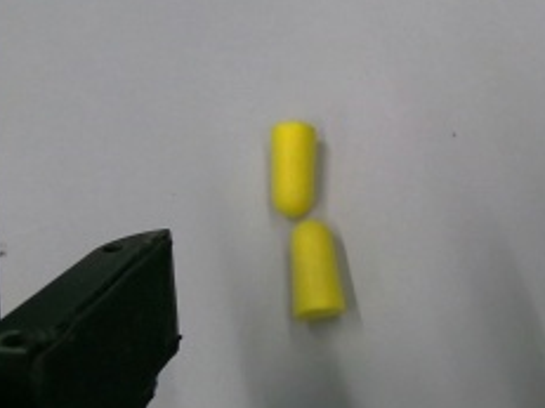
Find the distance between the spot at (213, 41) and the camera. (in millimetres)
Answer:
167 millimetres
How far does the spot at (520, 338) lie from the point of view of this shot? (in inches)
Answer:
4.6 inches
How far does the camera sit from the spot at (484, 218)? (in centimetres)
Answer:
12.8 centimetres
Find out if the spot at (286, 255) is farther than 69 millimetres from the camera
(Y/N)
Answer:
Y
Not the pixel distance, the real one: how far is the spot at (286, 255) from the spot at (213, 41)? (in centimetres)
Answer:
7.5 centimetres
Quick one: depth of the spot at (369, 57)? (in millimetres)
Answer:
153 millimetres
